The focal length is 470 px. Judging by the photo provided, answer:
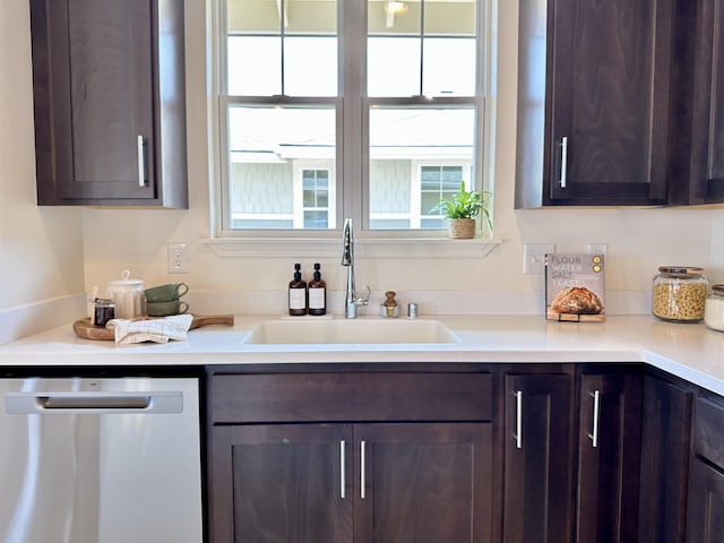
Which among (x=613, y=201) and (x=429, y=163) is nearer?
(x=613, y=201)

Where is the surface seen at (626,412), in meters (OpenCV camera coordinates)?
(0.77, 0.41, 1.37)

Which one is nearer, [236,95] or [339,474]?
[339,474]

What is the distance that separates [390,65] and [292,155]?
57 cm

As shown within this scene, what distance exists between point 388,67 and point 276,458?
1.60m

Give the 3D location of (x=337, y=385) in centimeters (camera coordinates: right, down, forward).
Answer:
(-7, 33, 136)

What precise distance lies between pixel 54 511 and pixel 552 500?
4.77ft

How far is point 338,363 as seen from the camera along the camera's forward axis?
135 cm

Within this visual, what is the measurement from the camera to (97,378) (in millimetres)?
1325

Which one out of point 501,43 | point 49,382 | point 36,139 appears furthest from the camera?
point 501,43

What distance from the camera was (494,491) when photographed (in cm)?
138

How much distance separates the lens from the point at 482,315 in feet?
6.37

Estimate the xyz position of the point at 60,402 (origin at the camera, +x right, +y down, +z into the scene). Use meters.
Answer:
(-0.86, 0.37, 1.33)

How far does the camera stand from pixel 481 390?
137cm

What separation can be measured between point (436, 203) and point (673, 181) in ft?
2.85

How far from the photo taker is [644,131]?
5.36ft

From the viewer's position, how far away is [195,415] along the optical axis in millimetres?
1340

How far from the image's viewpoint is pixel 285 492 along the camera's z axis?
1.37 m

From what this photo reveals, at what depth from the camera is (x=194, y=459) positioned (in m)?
1.35

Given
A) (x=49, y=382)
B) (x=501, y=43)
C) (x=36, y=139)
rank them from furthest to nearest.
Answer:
1. (x=501, y=43)
2. (x=36, y=139)
3. (x=49, y=382)

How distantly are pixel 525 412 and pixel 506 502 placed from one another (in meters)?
0.28

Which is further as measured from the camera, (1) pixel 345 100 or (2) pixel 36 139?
(1) pixel 345 100

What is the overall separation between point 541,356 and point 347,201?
1.03m
